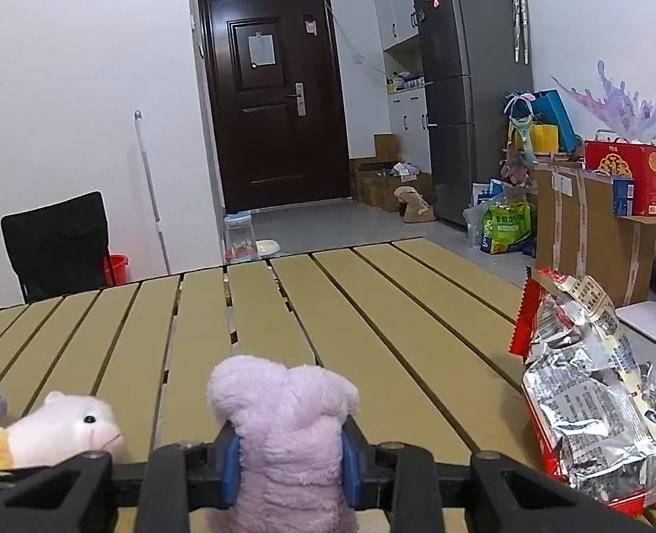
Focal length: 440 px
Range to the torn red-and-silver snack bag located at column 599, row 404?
186 millimetres.
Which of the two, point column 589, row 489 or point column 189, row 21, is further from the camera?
Point column 189, row 21.
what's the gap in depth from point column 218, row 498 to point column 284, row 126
3793 millimetres.
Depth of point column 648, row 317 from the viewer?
1332 millimetres.
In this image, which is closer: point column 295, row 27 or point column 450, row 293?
Point column 450, row 293.
